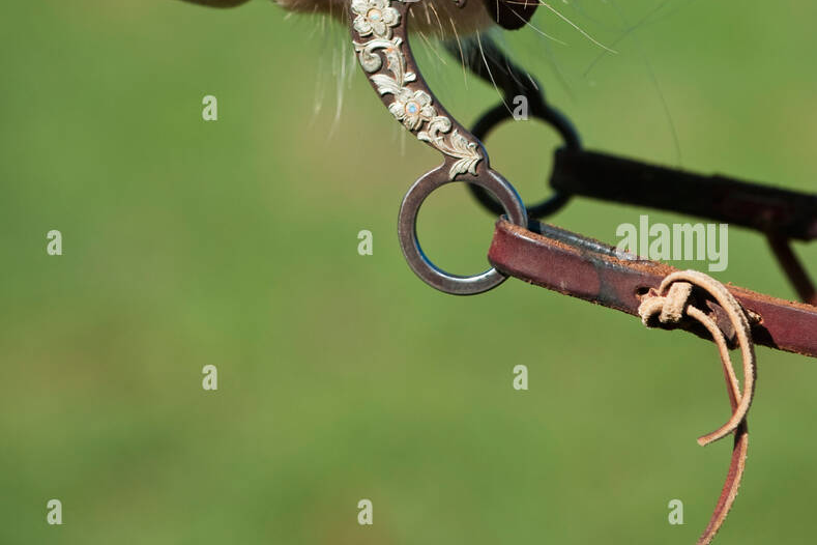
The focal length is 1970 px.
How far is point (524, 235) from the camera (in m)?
0.55
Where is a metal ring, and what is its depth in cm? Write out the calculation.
Location: (411, 229)
Edges: (430, 285), (482, 164)
Size in pixels = √((482 - 430)² + (285 - 164)²) = 132 px
True size ≈ 3.7 cm
Distance from the camera = focal length × true size / size in pixels = 1970 × 3.7 / 132 = 55.2 cm
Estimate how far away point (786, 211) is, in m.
0.69
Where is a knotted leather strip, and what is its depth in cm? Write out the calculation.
Location: (739, 399)
Edges: (696, 273), (717, 535)
Size in pixels = √((717 - 696)² + (535 - 273)²) = 263 px
True size ≈ 7.1 cm
Distance from the camera = focal length × true size / size in pixels = 1970 × 7.1 / 263 = 53.2 cm
